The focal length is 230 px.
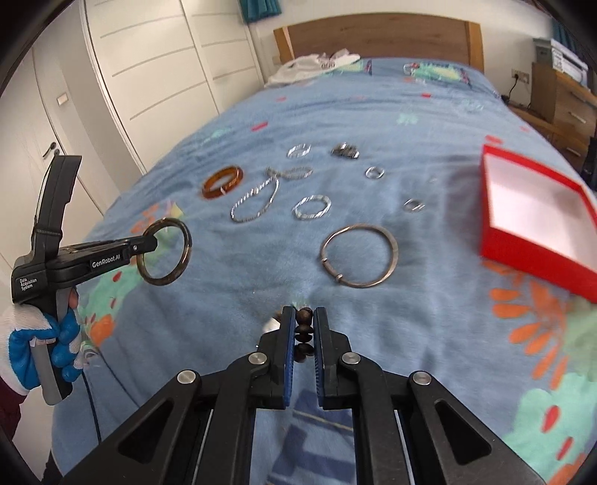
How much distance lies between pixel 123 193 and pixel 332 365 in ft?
2.822

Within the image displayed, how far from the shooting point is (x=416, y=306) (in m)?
0.156

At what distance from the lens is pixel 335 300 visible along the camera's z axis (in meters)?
0.180

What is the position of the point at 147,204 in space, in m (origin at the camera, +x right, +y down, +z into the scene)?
(-0.343, -0.108, 0.410)

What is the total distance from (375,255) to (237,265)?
13.7 centimetres

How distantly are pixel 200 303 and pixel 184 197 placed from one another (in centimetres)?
24.4

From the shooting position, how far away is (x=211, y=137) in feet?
1.911

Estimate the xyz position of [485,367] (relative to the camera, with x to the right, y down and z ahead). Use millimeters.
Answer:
(131, 82, 111)

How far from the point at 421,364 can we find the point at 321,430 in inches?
3.24

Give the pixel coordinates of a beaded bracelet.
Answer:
(303, 328)

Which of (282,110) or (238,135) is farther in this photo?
(282,110)

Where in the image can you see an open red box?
(537, 220)

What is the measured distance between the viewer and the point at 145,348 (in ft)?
0.608

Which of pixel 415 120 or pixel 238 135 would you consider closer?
pixel 415 120

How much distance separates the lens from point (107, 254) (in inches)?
5.11

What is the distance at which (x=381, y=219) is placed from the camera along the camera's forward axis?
221 millimetres

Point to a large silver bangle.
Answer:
(358,256)

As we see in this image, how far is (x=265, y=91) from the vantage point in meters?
1.091

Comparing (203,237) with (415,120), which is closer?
(203,237)

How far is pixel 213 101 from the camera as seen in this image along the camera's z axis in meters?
1.239
